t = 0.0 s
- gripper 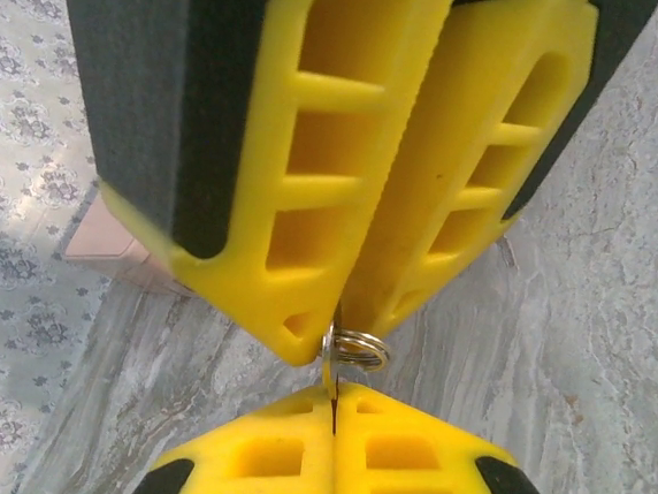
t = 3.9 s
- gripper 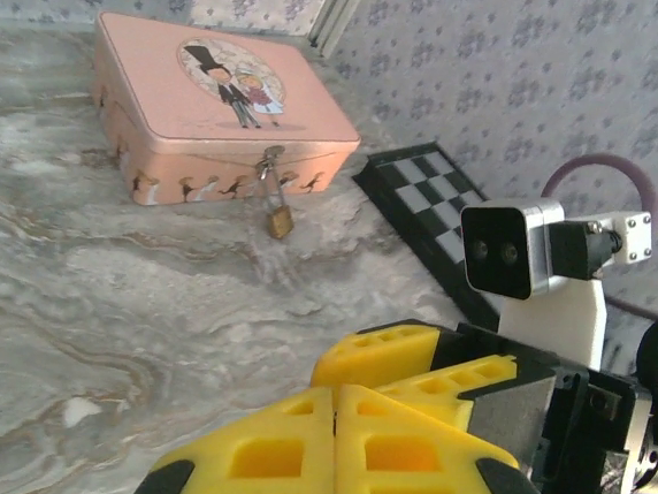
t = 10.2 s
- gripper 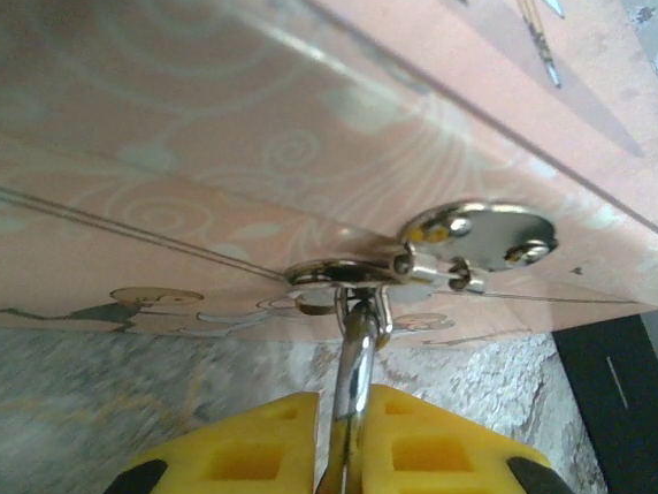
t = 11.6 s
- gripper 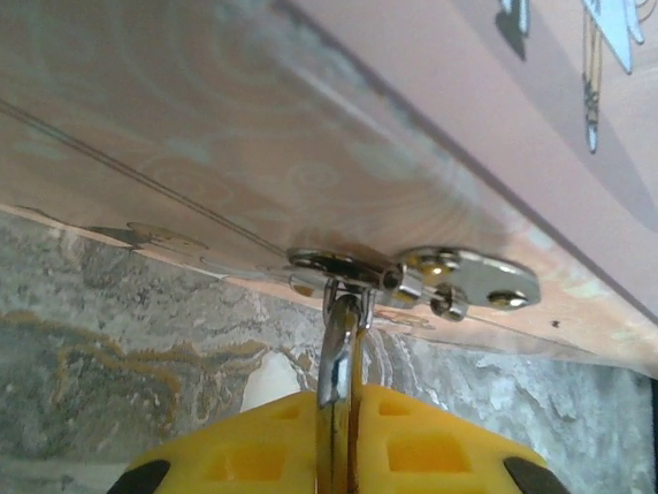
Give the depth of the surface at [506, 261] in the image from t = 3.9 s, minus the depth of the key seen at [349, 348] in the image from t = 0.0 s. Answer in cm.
11.0
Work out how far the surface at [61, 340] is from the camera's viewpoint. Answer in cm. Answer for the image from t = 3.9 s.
31.6
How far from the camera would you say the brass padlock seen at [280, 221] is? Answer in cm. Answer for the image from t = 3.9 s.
46.9
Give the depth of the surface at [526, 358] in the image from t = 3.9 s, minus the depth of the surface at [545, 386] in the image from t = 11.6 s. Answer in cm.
-7.3
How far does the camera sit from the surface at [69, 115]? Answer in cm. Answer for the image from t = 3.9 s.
44.1
